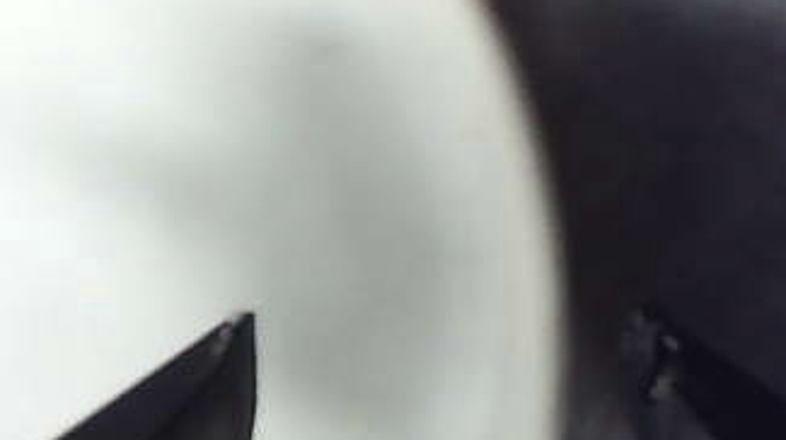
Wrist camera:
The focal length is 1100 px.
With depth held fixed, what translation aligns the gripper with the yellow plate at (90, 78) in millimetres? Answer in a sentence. To aim the arm at the yellow plate at (90, 78), jog it 63 millimetres to the left and 11 millimetres up.
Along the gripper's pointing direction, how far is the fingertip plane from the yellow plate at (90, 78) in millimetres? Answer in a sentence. Projected onto the approach axis, the distance from the fingertips to the yellow plate at (90, 78) comes to 71 millimetres.
